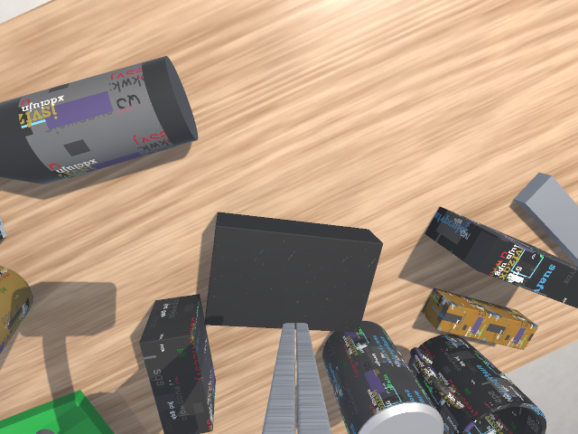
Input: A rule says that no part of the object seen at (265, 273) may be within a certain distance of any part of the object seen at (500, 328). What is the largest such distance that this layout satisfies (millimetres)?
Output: 83 mm
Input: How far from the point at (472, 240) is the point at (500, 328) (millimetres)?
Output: 138 mm
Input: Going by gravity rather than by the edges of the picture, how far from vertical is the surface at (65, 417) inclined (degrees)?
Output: 90 deg
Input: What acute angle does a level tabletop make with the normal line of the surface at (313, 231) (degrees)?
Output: 0 deg
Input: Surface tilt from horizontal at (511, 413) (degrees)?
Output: 88 deg
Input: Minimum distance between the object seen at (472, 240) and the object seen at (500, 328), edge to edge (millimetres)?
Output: 44 mm
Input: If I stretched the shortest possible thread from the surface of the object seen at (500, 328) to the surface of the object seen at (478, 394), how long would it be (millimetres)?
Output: 15 mm
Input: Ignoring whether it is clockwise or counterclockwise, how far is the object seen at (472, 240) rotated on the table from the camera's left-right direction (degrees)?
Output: 23 deg
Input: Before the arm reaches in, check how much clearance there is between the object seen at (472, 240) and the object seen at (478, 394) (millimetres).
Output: 89 mm
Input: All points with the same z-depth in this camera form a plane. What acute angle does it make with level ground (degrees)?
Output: 21 deg
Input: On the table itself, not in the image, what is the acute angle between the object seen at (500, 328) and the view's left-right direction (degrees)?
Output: 20 deg
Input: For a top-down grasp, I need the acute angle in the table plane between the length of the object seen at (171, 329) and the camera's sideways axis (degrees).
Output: 86 deg
